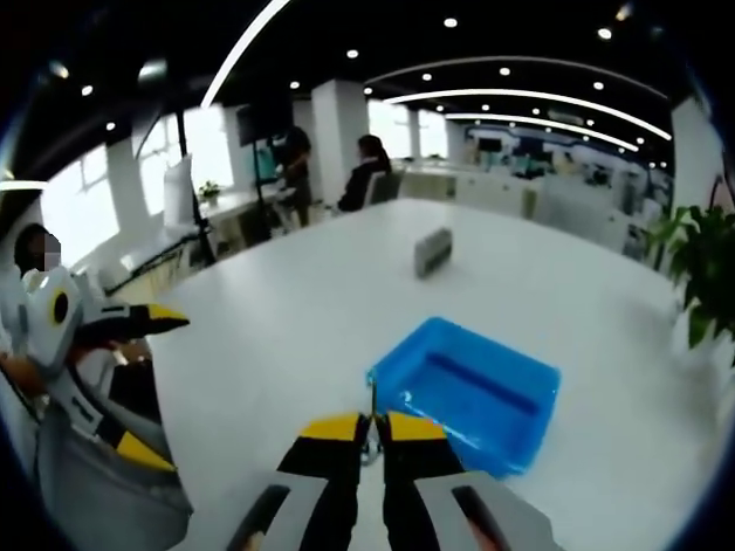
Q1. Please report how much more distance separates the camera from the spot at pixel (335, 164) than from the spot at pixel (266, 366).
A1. 3.573 meters

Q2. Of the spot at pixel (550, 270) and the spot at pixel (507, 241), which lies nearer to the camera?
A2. the spot at pixel (550, 270)

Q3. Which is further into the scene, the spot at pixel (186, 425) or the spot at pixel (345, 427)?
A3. the spot at pixel (186, 425)

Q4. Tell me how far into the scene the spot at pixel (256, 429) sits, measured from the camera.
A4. 0.217 meters

